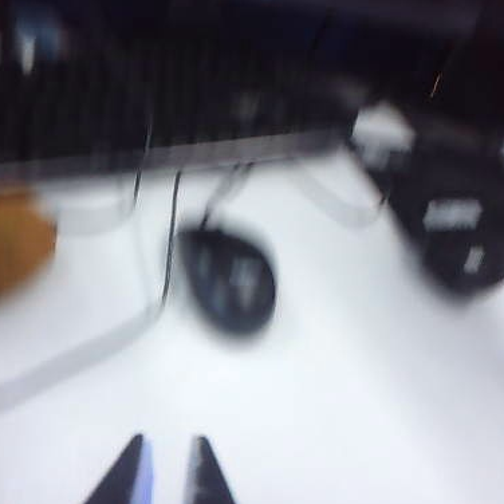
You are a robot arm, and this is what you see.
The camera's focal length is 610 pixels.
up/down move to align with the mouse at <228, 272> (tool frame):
down: 14.4 centimeters
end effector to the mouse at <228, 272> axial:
24.6 centimeters
